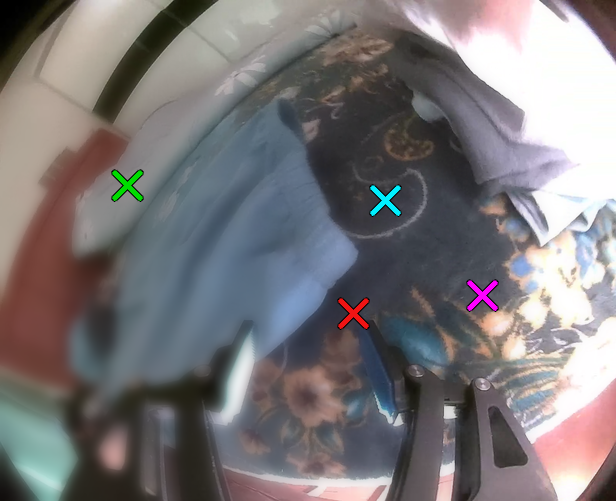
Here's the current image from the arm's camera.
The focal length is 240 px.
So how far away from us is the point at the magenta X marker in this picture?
The distance from the camera to the point at the magenta X marker is 92mm.
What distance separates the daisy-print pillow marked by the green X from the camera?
By my estimate, the daisy-print pillow marked by the green X is 780mm from the camera.
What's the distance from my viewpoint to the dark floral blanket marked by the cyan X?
From the lens, the dark floral blanket marked by the cyan X is about 142mm away.
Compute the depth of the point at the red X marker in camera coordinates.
In camera coordinates, the point at the red X marker has a depth of 131mm.
